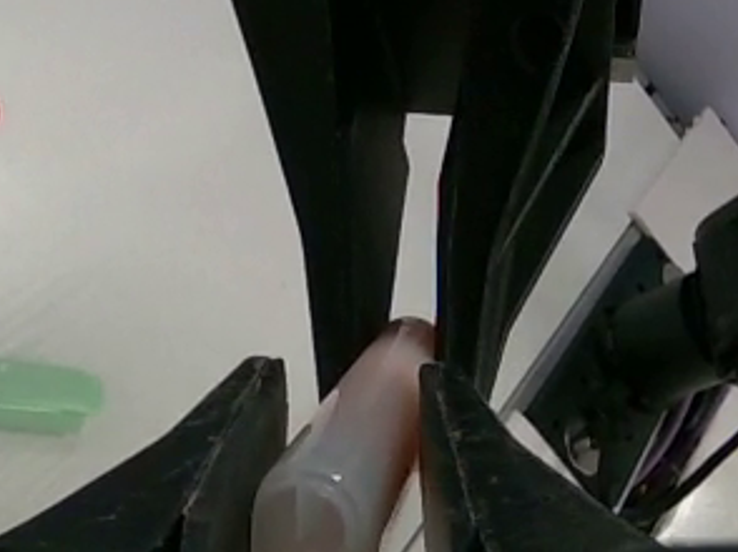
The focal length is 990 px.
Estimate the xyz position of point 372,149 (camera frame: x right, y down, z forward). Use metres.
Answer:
(0.001, -0.022, 0.171)

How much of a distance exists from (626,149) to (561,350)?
200 millimetres

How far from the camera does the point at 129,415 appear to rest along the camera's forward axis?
0.37 m

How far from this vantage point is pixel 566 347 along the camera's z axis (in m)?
0.55

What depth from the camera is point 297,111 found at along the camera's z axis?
158 mm

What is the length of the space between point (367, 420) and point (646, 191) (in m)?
0.58

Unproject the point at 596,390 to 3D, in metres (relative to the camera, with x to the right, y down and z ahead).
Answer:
(0.127, 0.064, 0.547)

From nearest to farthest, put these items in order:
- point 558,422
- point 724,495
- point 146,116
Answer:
point 146,116
point 558,422
point 724,495

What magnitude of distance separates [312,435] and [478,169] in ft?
0.17

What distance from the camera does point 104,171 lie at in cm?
40.7

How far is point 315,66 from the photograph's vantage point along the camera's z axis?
0.15m

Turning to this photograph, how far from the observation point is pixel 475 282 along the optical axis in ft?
0.53

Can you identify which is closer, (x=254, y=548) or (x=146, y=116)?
(x=254, y=548)

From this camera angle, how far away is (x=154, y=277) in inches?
15.85

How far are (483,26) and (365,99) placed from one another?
2.7 cm

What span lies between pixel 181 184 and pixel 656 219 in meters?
0.36

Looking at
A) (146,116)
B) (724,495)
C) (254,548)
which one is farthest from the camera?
(724,495)

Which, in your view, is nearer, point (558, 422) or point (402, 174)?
point (402, 174)

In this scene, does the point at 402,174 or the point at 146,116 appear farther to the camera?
the point at 146,116

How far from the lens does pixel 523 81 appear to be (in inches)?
5.69

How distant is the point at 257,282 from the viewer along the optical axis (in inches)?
17.16

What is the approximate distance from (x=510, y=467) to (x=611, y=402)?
47.3 centimetres

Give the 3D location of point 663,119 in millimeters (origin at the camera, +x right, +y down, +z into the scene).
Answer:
(223, -119, 737)
